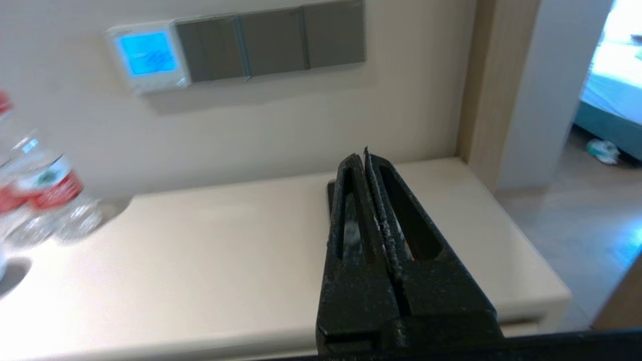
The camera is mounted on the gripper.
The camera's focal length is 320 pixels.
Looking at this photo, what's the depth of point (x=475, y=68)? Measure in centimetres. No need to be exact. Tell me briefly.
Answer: Its depth is about 49 cm.
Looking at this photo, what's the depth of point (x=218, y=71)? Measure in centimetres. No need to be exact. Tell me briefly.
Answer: Its depth is about 46 cm.
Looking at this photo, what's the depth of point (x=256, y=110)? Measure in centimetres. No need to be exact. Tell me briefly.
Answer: Its depth is about 51 cm.
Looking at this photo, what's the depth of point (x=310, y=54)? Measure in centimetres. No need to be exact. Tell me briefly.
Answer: Its depth is about 46 cm.
